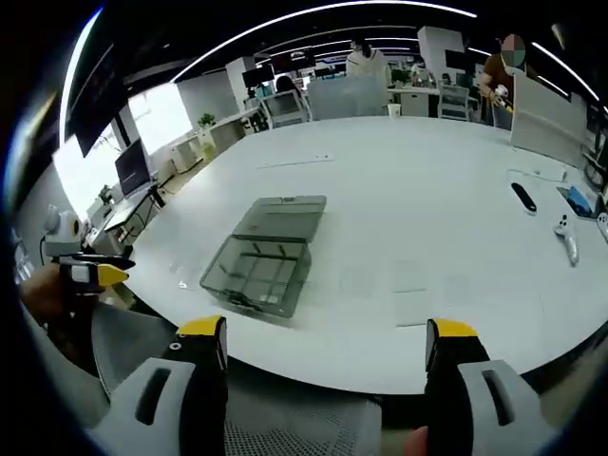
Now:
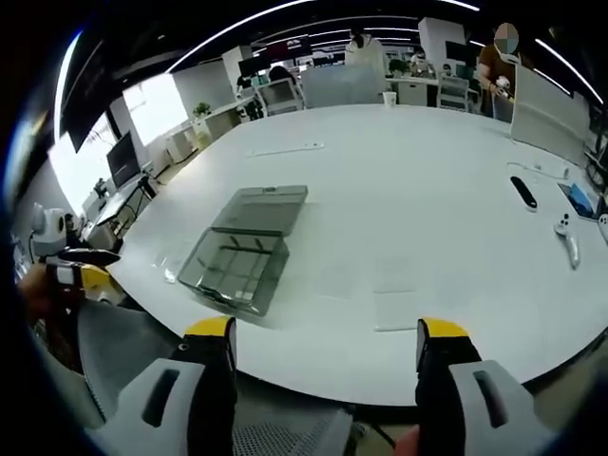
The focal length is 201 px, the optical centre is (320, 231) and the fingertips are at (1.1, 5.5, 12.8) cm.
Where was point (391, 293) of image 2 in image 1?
[407, 293]
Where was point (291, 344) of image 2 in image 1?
[317, 342]
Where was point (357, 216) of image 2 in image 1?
[373, 223]
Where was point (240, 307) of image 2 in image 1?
[266, 310]
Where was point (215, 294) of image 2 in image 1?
[242, 298]
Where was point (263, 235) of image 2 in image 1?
[286, 241]
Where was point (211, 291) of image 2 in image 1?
[238, 295]
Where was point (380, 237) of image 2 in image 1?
[395, 242]
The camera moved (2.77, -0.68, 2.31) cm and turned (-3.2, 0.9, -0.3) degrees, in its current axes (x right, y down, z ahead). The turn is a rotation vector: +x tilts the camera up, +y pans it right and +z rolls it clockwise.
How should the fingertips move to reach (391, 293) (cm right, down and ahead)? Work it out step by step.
In image 1: (407, 293)
Lens distortion: too large to triangulate
Depth by eye ≈ 23.4 cm
Right of the camera ≈ 9.0 cm
Down from the camera ≈ 7.9 cm
From the fingertips = (right, down, depth) − fingertips = (9.0, 7.9, 23.4) − (1.1, 5.5, 12.8) = (7.9, 2.4, 10.6) cm
Between the fingers? no
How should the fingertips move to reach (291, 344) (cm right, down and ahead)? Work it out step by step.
In image 1: (317, 342)
Lens distortion: too large to triangulate
Depth by eye ≈ 21.3 cm
Right of the camera ≈ -3.5 cm
Down from the camera ≈ 13.7 cm
From the fingertips = (right, down, depth) − fingertips = (-3.5, 13.7, 21.3) − (1.1, 5.5, 12.8) = (-4.6, 8.2, 8.5) cm
Between the fingers? no
